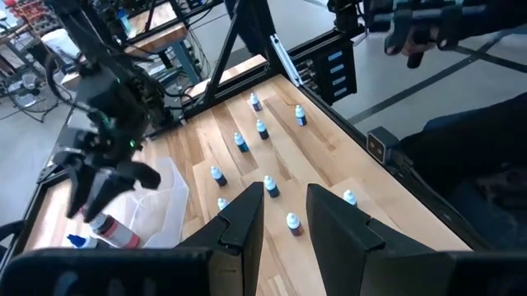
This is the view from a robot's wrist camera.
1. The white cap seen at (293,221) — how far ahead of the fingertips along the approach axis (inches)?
9.5 inches.
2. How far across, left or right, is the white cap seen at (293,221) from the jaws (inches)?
I'd say 1.2 inches right.
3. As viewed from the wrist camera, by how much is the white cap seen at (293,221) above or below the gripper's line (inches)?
Go 7.1 inches down.
